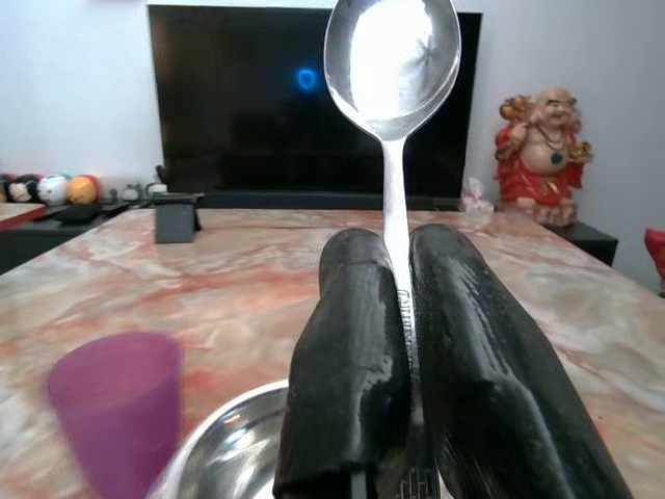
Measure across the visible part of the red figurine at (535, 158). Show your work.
True size: about 27.1 cm
Opposite edges: (496, 158), (589, 158)
Apparent size = 589 - 496 = 93 px
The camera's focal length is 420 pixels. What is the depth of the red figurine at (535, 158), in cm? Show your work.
Depth = focal length * true size / apparent size = 420 * 27.1 / 93 = 122.4 cm
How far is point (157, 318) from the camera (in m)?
0.414
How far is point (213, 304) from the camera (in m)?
0.446
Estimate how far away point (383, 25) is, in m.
0.126
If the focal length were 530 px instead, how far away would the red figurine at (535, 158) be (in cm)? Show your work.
Depth = focal length * true size / apparent size = 530 * 27.1 / 93 = 154.4 cm
